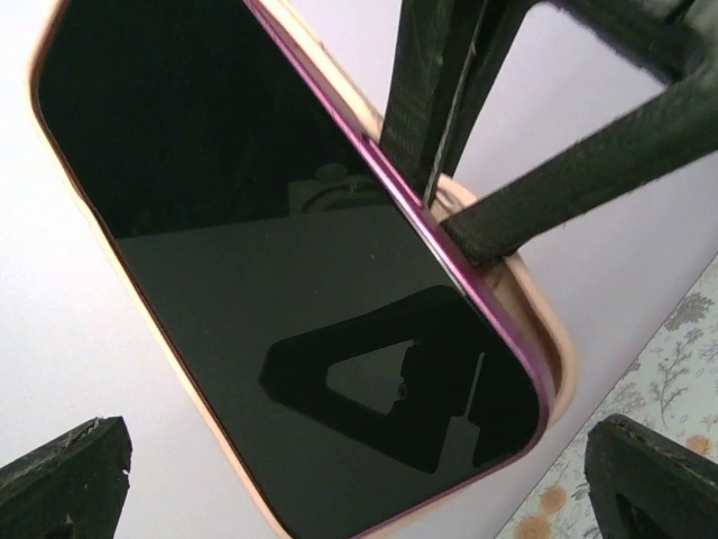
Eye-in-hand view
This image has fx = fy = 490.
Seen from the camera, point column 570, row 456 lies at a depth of 51.5 cm.
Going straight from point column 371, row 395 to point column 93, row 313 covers 36.0 cm.
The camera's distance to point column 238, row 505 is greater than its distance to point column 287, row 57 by 33.4 cm.
